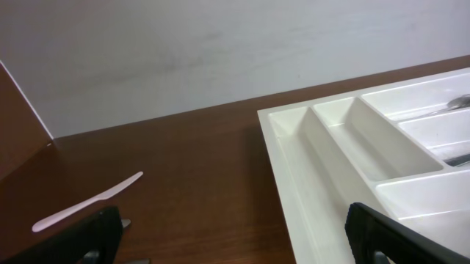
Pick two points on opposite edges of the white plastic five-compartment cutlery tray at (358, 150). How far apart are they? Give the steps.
True size ≈ 17.9 cm
Edges: (281, 200), (450, 166)
Size in pixels = √((450 − 281)² + (200 − 166)²) = 172 px
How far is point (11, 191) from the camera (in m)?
0.47
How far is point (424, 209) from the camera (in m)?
0.25
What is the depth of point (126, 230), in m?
0.32
